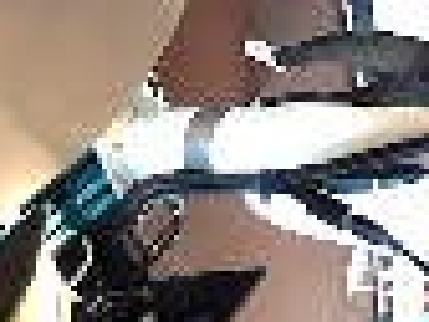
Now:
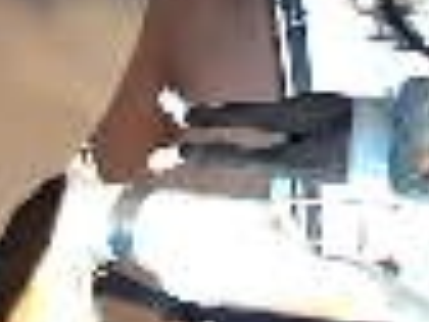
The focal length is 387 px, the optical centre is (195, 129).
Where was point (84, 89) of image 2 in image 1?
[155, 6]
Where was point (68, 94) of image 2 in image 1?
[141, 17]
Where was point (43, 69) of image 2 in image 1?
out of view
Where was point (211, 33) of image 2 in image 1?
out of view
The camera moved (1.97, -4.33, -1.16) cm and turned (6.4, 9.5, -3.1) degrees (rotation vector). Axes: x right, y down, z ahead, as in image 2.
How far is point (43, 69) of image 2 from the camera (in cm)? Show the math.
Same point in image 1: out of view, so can't triangulate
Depth ≈ 39.5 cm
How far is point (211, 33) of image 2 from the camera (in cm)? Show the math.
Same point in image 1: out of view, so can't triangulate
Depth ≈ 229.7 cm
